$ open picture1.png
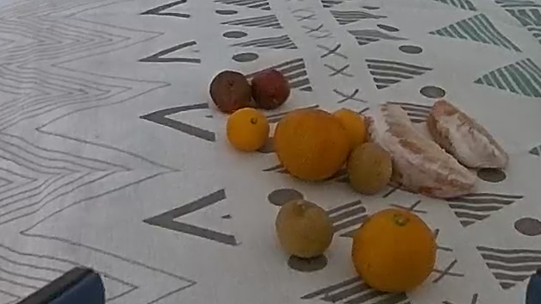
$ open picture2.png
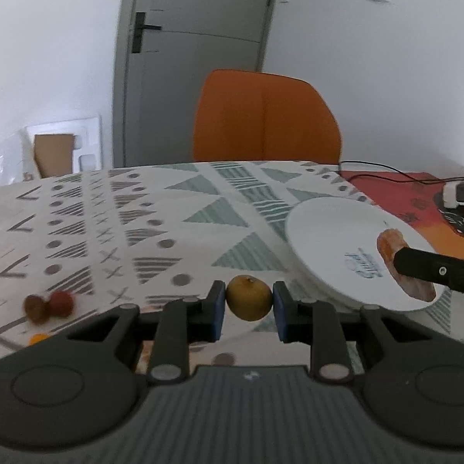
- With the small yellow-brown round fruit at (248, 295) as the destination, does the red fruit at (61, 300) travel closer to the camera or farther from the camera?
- Closer
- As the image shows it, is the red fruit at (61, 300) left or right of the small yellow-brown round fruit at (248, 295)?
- Left
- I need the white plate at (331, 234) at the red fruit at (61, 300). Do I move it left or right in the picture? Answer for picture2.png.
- Left
